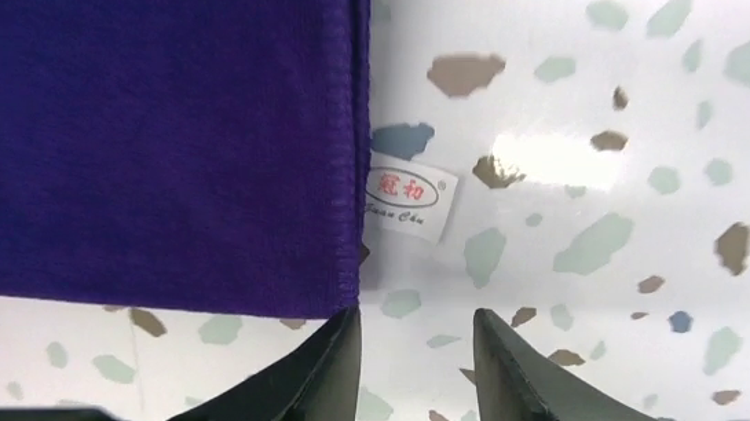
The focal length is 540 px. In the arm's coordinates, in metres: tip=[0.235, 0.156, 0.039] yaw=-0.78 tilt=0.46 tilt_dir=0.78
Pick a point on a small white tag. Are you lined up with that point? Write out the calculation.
Small white tag: pixel (408, 193)
Going straight down, the gripper lands at: (416, 271)
Gap right in the picture ≈ -0.003 m
Gap up in the picture ≈ 0.027 m
Picture right, in the arm's axes = (cos(yaw), sin(yaw)) = (cos(-0.78), sin(-0.78)) = (0.711, -0.703)
Picture up, in the arm's axes = (-sin(yaw), cos(yaw)) = (0.703, 0.711)
Move = gap right × picture right + gap up × picture up = -0.003 × (0.711, -0.703) + 0.027 × (0.703, 0.711) = (0.017, 0.021) m
Target = tip + move = (0.235, 0.156) + (0.017, 0.021) = (0.252, 0.177) m
Length of the move = √(0.017² + 0.021²) = 0.027 m
Lined up (within 0.02 m)? 0.027 ≥ 0.02, so no
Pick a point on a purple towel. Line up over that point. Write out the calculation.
Purple towel: pixel (169, 125)
Going straight down, the gripper lands at: (416, 271)
Gap right in the picture ≈ -0.070 m
Gap up in the picture ≈ 0.049 m
Picture right, in the arm's axes = (cos(yaw), sin(yaw)) = (cos(-0.78), sin(-0.78)) = (0.711, -0.703)
Picture up, in the arm's axes = (-sin(yaw), cos(yaw)) = (0.703, 0.711)
Move = gap right × picture right + gap up × picture up = -0.070 × (0.711, -0.703) + 0.049 × (0.703, 0.711) = (-0.015, 0.084) m
Target = tip + move = (0.235, 0.156) + (-0.015, 0.084) = (0.220, 0.240) m
Length of the move = √((-0.015)² + 0.084²) = 0.085 m
Lined up before moving (within 0.02 m)? 0.085 ≥ 0.02, so no
